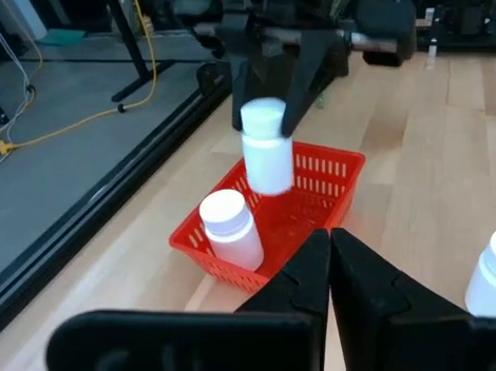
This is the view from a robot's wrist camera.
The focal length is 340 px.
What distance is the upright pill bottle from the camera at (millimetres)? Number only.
256
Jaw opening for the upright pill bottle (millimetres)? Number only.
38
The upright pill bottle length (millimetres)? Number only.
76
